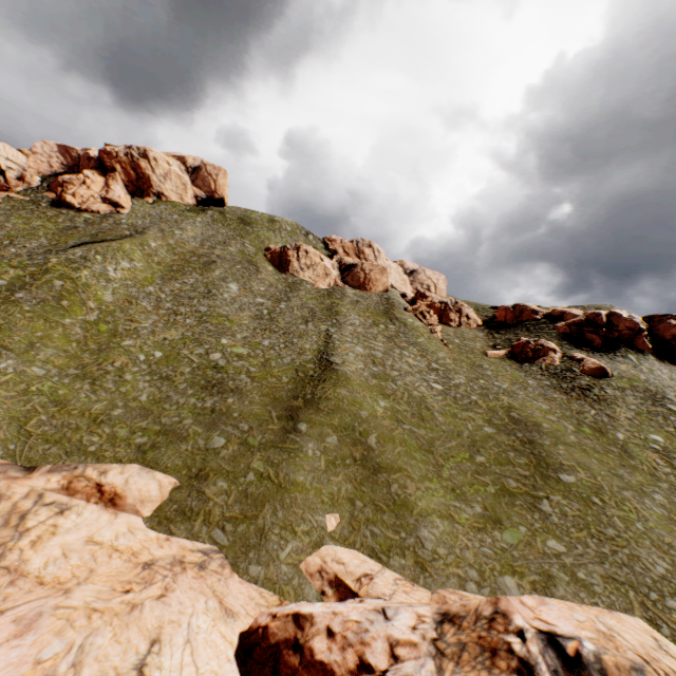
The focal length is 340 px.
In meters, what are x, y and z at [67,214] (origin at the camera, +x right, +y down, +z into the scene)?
(-48.95, -22.23, 61.06)

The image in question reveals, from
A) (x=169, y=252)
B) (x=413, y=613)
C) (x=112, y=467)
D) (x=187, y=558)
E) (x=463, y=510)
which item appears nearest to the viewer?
(x=413, y=613)

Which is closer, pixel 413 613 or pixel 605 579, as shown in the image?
pixel 413 613

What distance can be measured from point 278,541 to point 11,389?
2359 cm

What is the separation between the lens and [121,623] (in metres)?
10.7

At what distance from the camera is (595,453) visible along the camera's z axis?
29.6 metres

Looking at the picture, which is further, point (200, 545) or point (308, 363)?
point (308, 363)

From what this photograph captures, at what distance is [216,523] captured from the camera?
63.8 ft

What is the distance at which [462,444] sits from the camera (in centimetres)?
2944

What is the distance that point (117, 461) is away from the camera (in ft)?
76.1

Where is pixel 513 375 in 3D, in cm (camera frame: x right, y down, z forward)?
(2286, 487, 4394)

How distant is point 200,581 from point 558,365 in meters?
46.3

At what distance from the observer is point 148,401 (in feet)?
95.4

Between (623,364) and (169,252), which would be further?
(169,252)

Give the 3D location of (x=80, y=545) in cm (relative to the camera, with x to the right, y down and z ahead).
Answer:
(-1208, 975, 1588)

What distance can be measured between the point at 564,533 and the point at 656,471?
14545 mm

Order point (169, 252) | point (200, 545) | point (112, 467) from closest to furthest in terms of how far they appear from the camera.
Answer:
point (200, 545) → point (112, 467) → point (169, 252)

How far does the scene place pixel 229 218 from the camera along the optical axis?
250 ft

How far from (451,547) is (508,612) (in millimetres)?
8243

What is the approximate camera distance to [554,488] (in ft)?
82.0

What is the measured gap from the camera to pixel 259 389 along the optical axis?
32375 millimetres

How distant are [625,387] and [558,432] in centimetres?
1522

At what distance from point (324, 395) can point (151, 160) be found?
231ft
